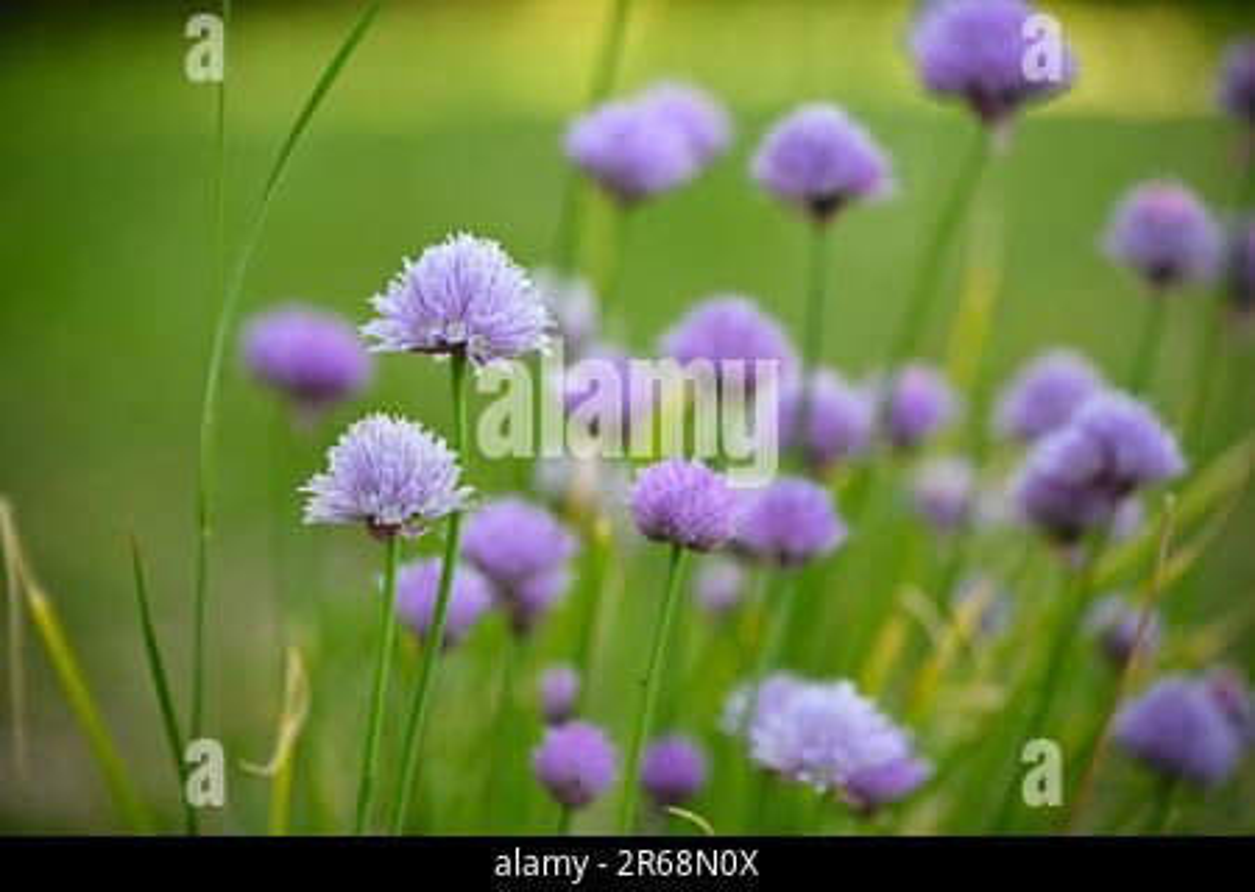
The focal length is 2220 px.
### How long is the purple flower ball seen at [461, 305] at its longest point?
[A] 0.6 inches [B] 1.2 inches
B

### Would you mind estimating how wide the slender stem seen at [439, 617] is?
0.1 inches

